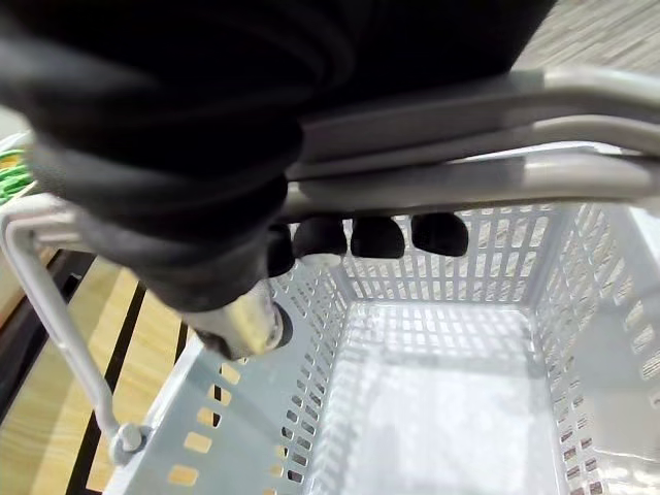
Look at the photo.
1. Would pixel (339, 156) be more than 3 cm from the camera in this shot?
Yes
2. What's the camera depth reading for pixel (220, 469)? (Unit: centimetres) Just the number.
19.6
3. What is the depth value of pixel (351, 392)? (Unit: centimetres) Just the number.
33.8
4. how far away is pixel (339, 156) from pixel (200, 325)
(Unit: centimetres) Just the number.
5.8
5. how much further is pixel (623, 331) than pixel (200, 325) from the cam
(Unit: centimetres) Just the number.
9.1
6. please estimate depth for pixel (341, 141)
(Unit: centimetres) Just the number.
7.1
7. What distance is pixel (582, 199) from the camera at? (Unit: centimetres) Just the number.
7.0
8. Calculate the distance from pixel (351, 392) to pixel (582, 199). (Unit: centimetres) Just the number.
31.2
